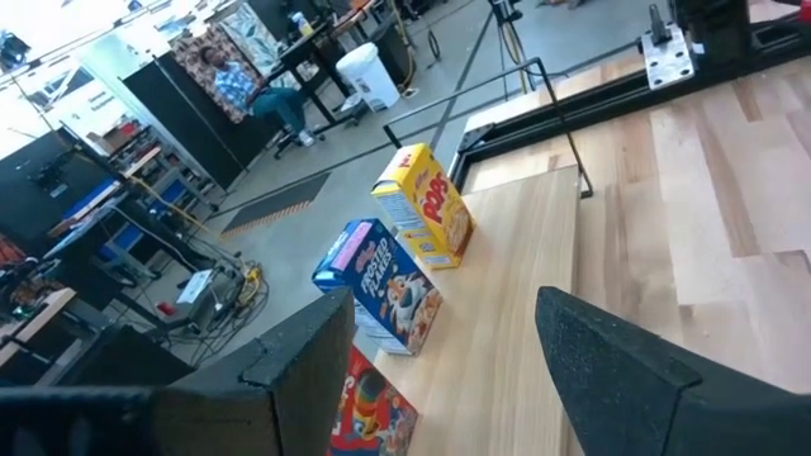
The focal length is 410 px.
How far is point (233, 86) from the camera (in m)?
4.986
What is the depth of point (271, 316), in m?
2.456
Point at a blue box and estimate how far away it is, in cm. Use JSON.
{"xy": [368, 265], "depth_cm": 36.0}
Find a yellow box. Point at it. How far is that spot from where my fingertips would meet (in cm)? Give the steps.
Where the fingertips would meet: pixel (447, 303), depth ≈ 11.0 cm
Yellow box: pixel (415, 191), depth ≈ 40.9 cm
Forward = object depth − fingertip depth = 40.9 − 11.0 = 29.9 cm
Right of the fingertips ≈ -0.4 cm
Down from the fingertips ≈ -5.9 cm
Total distance = √(forward² + right² + down²) = √(29.9² + (-0.4)² + (-5.9)²) = 30.5 cm
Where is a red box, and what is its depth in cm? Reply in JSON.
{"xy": [375, 419], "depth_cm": 30.1}
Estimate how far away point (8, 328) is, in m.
1.981
